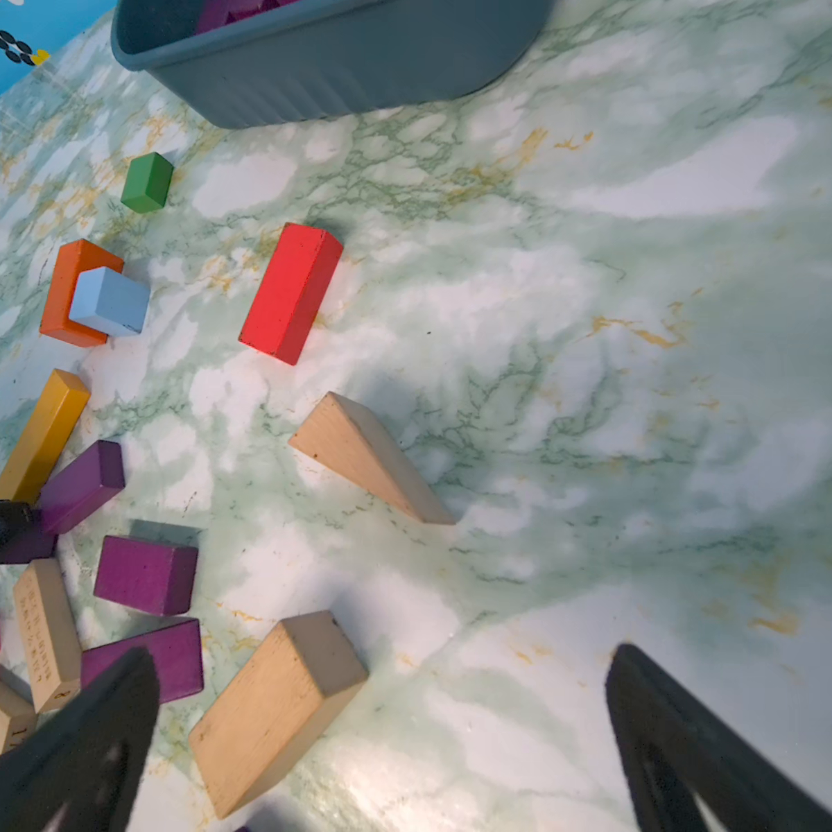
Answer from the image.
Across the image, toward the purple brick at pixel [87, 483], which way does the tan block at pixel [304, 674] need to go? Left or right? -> left
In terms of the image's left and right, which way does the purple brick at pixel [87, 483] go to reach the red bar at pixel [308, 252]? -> right
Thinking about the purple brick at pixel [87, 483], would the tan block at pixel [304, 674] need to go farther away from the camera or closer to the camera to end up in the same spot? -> farther
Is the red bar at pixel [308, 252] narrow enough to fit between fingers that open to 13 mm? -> nope
